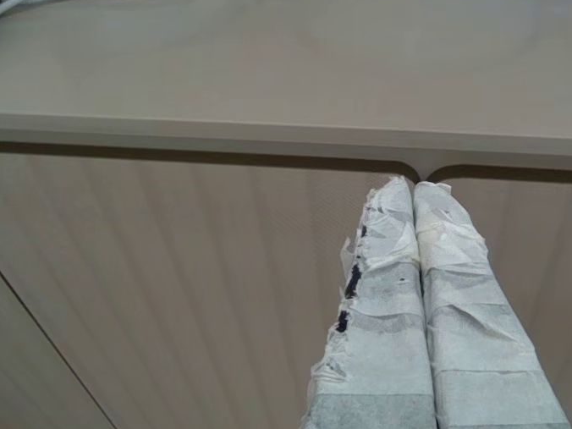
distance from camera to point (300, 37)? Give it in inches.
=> around 19.7 inches
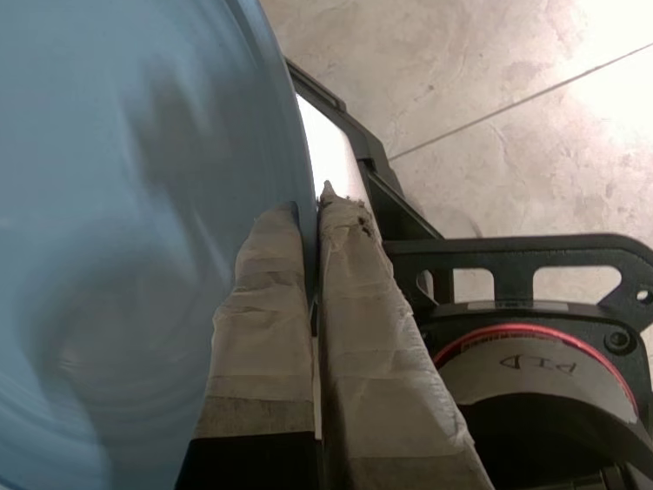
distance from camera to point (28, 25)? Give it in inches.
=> around 6.6 inches
